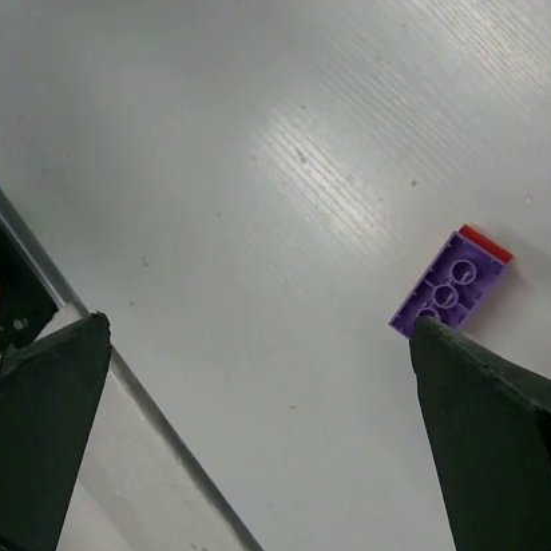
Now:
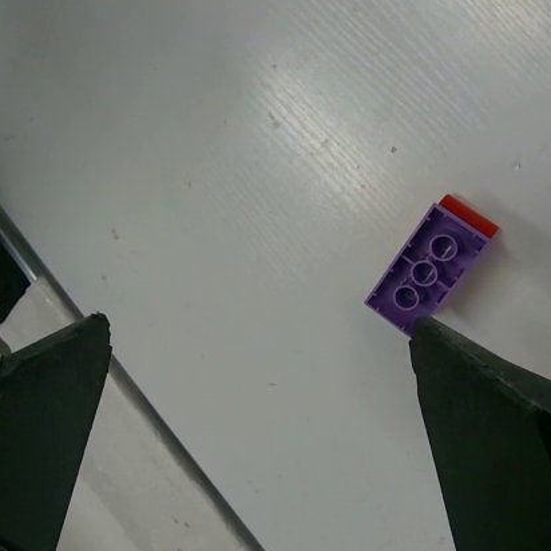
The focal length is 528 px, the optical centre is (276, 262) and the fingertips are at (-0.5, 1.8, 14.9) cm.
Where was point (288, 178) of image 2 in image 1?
[313, 209]
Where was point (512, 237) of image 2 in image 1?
[527, 265]
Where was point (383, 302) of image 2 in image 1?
[406, 324]
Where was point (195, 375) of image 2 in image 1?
[219, 399]
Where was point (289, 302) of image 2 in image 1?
[314, 326]
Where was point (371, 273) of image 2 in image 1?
[394, 296]
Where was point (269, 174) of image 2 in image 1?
[295, 205]
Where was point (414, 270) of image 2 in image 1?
[435, 293]
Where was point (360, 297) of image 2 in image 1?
[384, 319]
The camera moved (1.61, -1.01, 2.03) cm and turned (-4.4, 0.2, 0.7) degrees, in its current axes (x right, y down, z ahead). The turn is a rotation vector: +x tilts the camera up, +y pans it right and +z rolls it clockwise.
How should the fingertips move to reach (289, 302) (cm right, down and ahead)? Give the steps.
In image 1: (314, 326)
Lens distortion: small
With the camera's turn undone = (314, 326) rotated by (4.4, -0.2, -0.7) degrees = (312, 285)
Shift in x = 312 - 289 = 23 px
Pixels from centre = 312 - 276 = 36 px
Depth = (focal length × move right - pixels from centre × move ahead) / shift = (528 × 1.61 - 36 × 2.03) / 23 = (850.08 - 73.08) / 23 = 777 / 23 = 33.8 cm
Right of the camera = (x - centre x) × depth / focal length = (289 - 276) × 33.8 / 528 = 0.8 cm
Down from the camera = (y - centre y) × depth / focal length = (302 - 262) × 33.8 / 528 = 2.6 cm
Offset = (right, down, depth) - fingertips = (0.8, 2.6, 33.8) - (-0.5, 1.8, 14.9) = (1.3, 0.8, 18.9) cm
Between the fingers? no
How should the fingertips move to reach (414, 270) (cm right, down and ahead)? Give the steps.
In image 1: (435, 293)
Lens distortion: small
With the camera's turn undone = (435, 293) rotated by (4.4, -0.2, -0.7) degrees = (433, 250)
Shift in y = 250 - 270 = -20 px
Pixels from centre = 250 - 262 = -12 px
Depth = (focal length × move down - pixels from centre × move ahead) / shift = (528 × (-1.01) - (-12) × 2.03) / (-20) = (-533.28 - (-24.36)) / (-20) = -508.92 / (-20) = 25.4 cm
Right of the camera = (x - centre x) × depth / focal length = (414 - 276) × 25.4 / 528 = 6.6 cm
Down from the camera = (y - centre y) × depth / focal length = (270 - 262) × 25.4 / 528 = 0.4 cm
Offset = (right, down, depth) - fingertips = (6.6, 0.4, 25.4) - (-0.5, 1.8, 14.9) = (7.1, -1.4, 10.5) cm
Between the fingers? no
